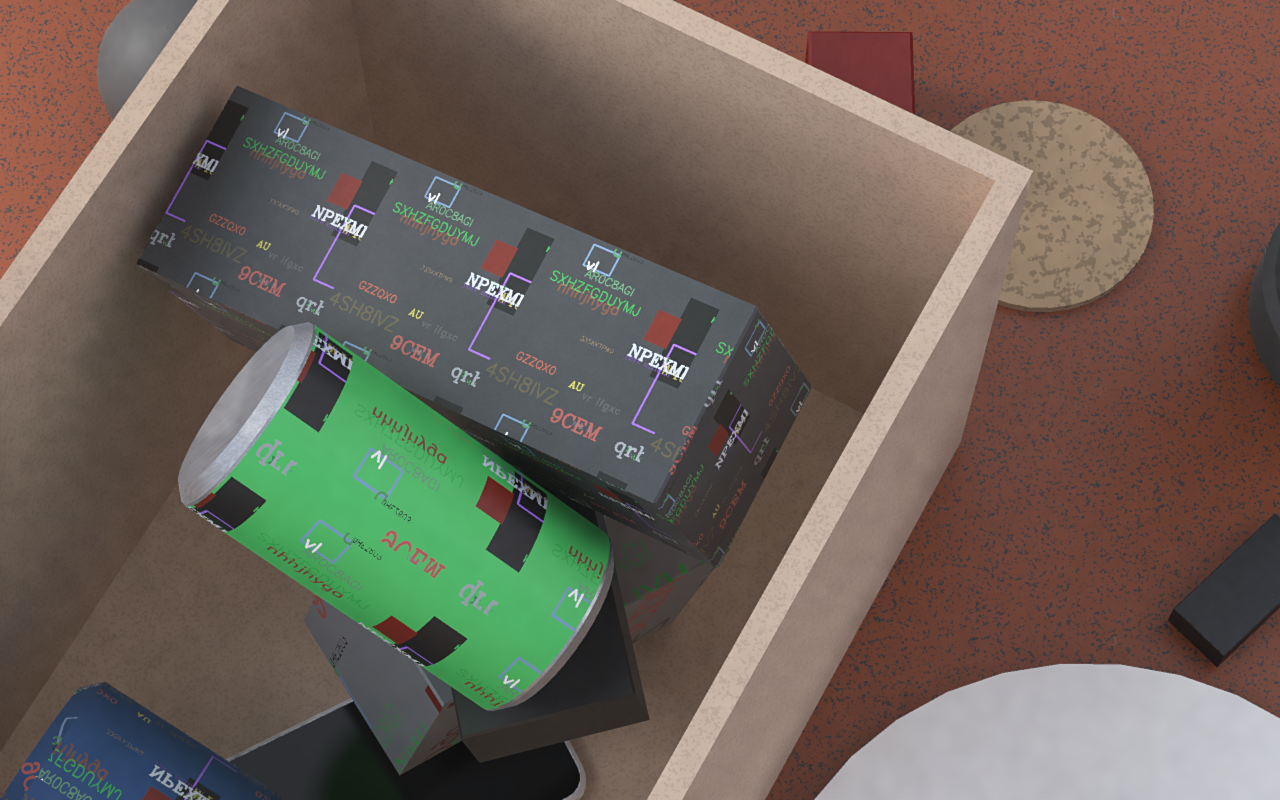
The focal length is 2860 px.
Measured from the camera, the block near [1234, 596] is 1051 mm away.
From the camera's viewpoint, the closer of the can near [398, 518] and the coaster near [1067, 203] is the can.
The camera sees the box near [488, 319] at a depth of 876 mm.
The distance from the camera to pixel [941, 324] is 868 mm.
The distance of the can near [398, 518] from the coaster near [1067, 203] is about 391 mm.
From where the picture was taken, pixel [313, 33] is about 994 mm away.
The estimated distance from the block near [1234, 596] to the box near [488, 319] is 331 mm.
